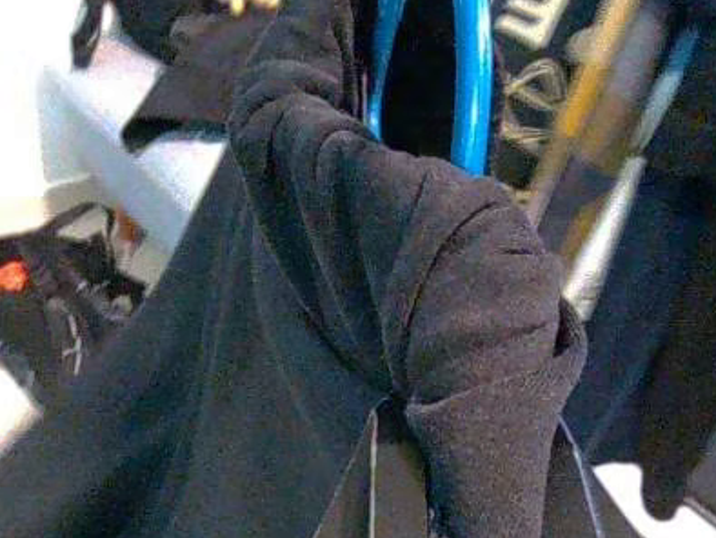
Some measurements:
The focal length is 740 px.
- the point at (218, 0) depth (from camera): 1.142 m
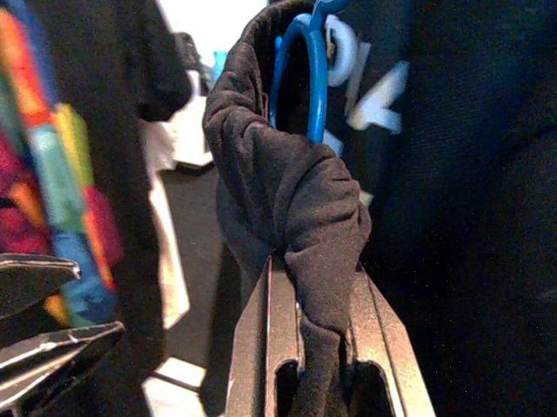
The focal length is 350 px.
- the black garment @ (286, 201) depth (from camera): 0.091 m
